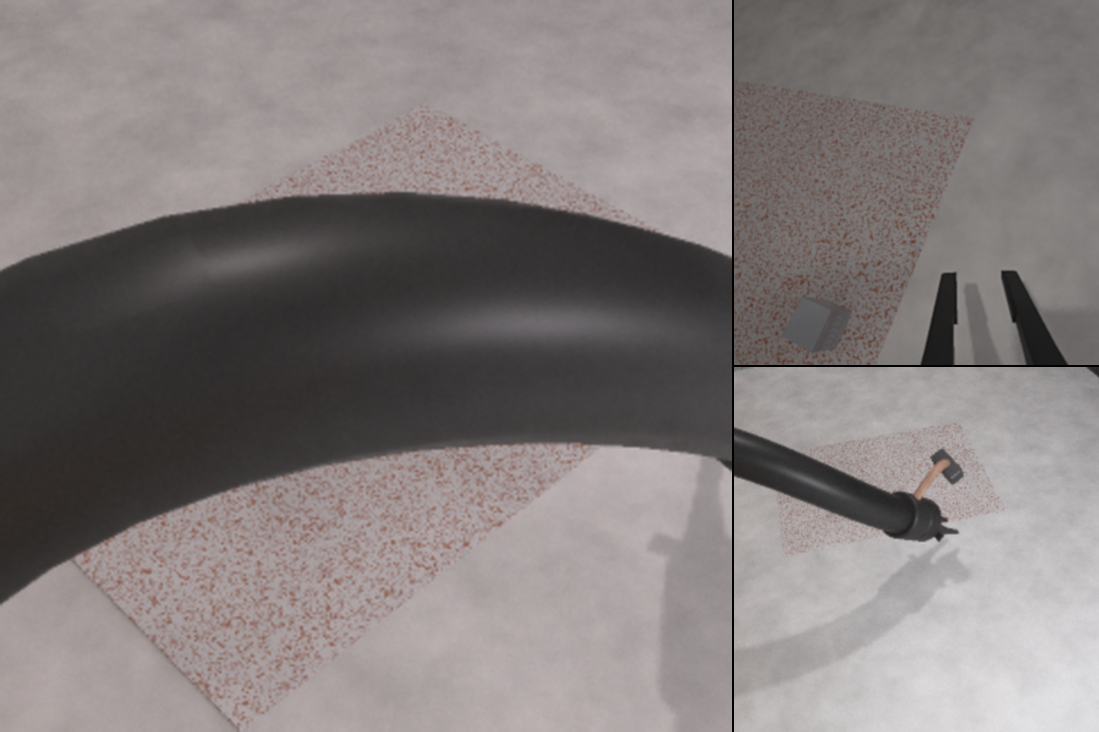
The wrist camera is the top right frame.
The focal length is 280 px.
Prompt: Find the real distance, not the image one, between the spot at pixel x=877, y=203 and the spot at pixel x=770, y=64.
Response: 26.5 cm.

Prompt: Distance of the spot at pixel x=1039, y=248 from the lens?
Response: 17.8 cm.

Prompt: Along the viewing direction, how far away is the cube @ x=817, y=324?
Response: 17.8 cm.

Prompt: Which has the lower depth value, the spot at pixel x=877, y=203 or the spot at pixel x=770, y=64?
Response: The spot at pixel x=877, y=203.

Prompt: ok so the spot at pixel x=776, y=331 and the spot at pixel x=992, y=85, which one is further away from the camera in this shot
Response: The spot at pixel x=992, y=85.

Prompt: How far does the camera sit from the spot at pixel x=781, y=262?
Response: 24.1 cm.

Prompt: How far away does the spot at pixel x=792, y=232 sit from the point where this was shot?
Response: 25.1 cm.

